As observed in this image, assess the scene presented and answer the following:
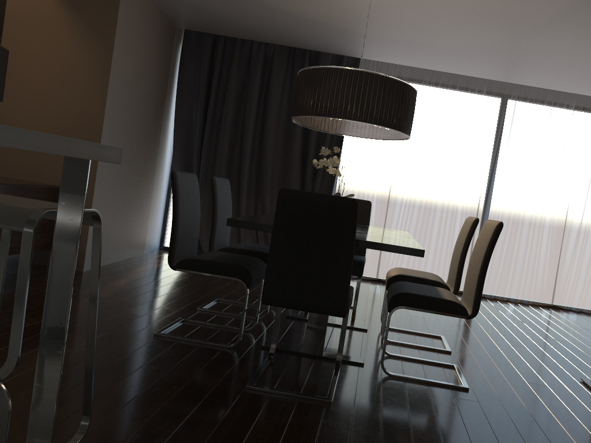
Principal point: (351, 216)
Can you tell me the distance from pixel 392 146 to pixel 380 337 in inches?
117

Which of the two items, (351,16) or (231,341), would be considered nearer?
(231,341)

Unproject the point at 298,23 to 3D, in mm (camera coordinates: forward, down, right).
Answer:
(4762, -1807, -492)

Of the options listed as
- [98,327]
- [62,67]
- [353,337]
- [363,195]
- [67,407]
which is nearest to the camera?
[67,407]

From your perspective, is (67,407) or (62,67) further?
(62,67)

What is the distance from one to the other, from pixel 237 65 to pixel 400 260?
296cm

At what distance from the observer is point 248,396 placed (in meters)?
2.31

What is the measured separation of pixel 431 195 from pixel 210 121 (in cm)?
272

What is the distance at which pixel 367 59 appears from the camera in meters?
6.05

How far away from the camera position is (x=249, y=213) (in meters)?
5.87

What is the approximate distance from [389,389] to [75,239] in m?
1.87

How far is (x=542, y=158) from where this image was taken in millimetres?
6126

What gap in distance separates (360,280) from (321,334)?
41.7 inches

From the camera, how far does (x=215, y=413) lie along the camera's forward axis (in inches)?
82.3

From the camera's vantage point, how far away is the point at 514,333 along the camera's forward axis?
4.50 metres

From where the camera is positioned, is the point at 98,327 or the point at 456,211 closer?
the point at 98,327

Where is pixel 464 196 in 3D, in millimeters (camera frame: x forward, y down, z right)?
(6108, -241, 1359)

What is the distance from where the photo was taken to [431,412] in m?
2.46

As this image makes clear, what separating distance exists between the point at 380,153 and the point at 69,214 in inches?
195

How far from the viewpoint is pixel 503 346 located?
3.98 metres

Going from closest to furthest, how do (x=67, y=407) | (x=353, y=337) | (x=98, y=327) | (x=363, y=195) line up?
(x=67, y=407) → (x=98, y=327) → (x=353, y=337) → (x=363, y=195)

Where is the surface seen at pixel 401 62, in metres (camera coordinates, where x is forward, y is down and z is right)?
(5.51, -1.67, 0.55)

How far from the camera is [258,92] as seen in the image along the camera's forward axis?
19.0 ft
